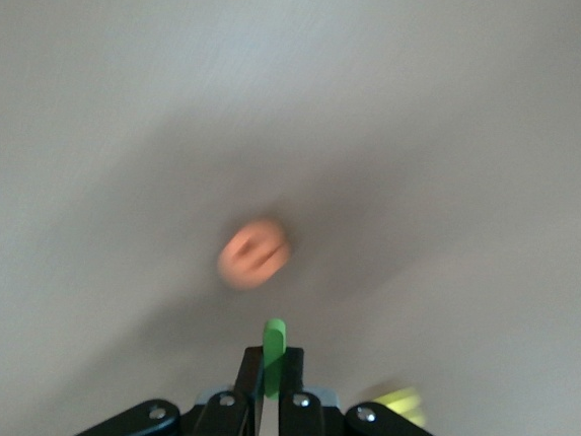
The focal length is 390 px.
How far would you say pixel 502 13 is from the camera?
0.562 feet

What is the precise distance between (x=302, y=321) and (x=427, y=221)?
8.1 cm

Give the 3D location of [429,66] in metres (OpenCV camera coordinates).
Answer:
(0.062, -0.068, 0.175)

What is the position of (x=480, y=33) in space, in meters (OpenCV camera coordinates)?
(0.084, -0.082, 0.173)

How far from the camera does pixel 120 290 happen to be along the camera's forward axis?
0.189 m

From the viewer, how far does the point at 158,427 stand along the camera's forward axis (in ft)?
0.340

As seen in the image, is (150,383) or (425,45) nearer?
(425,45)

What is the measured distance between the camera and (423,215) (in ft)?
0.630

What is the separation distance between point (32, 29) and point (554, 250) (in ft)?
0.863

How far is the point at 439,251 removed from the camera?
19.8 centimetres

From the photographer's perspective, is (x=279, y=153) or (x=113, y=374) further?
(x=113, y=374)

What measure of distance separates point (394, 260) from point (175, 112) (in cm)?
12.5

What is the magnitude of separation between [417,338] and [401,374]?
0.94 inches

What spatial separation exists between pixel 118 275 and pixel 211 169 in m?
0.068

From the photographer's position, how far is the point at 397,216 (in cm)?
19.1

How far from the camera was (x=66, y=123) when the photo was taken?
16.9 cm

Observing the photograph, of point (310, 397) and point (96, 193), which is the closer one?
point (310, 397)

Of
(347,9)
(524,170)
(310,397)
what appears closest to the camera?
(310,397)

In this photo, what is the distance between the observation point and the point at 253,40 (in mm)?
167

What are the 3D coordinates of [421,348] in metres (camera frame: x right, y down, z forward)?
(0.072, 0.072, 0.211)

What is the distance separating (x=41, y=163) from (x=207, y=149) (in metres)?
0.072

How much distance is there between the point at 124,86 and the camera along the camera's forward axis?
0.549 ft

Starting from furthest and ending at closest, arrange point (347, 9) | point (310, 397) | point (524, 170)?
point (524, 170), point (347, 9), point (310, 397)
